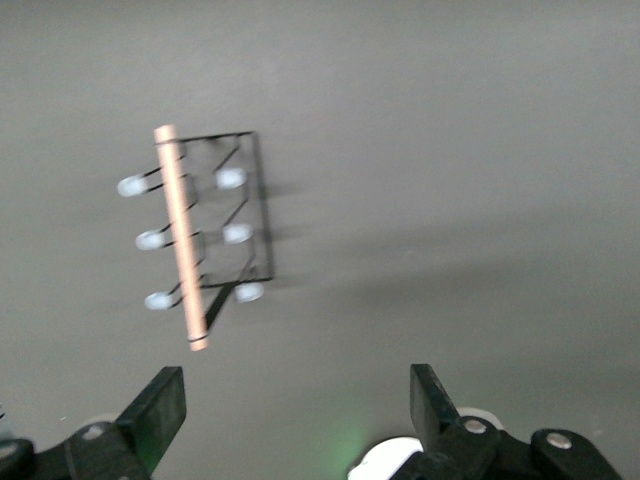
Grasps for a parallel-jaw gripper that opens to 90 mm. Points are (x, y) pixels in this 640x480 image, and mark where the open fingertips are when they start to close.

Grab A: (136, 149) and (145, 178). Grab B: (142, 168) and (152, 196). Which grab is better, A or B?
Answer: B

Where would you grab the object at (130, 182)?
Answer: [[140, 165], [150, 200]]

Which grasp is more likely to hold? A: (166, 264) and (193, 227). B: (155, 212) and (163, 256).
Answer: B

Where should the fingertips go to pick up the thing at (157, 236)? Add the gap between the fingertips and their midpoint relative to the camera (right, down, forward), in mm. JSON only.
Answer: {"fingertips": [[159, 217], [162, 250]], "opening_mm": 41, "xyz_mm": [-195, -12, 467]}

